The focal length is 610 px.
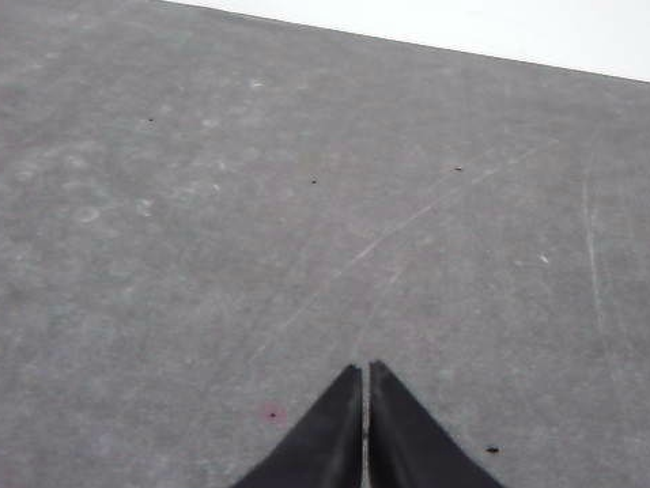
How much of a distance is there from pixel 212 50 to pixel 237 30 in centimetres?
6.9

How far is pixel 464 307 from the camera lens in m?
0.32

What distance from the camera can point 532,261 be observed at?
359 millimetres

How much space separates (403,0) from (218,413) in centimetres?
55.0

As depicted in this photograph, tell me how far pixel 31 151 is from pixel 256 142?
5.57 inches

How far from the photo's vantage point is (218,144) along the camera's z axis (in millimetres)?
433

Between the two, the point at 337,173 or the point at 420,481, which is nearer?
the point at 420,481

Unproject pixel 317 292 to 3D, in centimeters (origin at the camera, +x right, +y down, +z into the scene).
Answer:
(-0.4, 2.5, 31.5)

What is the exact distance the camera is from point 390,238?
14.30 inches

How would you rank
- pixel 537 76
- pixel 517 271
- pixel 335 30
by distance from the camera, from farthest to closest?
pixel 335 30
pixel 537 76
pixel 517 271

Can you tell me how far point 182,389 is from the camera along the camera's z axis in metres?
0.26

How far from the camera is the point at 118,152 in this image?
40.7 centimetres

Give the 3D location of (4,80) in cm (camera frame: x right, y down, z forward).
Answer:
(-23.6, -12.1, 47.3)

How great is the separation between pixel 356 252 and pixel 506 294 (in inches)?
3.38

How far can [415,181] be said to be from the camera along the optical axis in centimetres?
42.4

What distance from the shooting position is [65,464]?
22.4cm

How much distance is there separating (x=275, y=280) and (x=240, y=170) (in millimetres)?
115

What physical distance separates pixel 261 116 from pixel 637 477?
0.35 meters

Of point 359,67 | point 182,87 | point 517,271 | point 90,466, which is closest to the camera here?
point 90,466

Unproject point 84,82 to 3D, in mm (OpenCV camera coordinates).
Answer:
(-185, -125, 489)

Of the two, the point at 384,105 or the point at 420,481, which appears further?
the point at 384,105

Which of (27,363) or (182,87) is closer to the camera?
(27,363)

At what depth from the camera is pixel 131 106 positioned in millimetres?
465
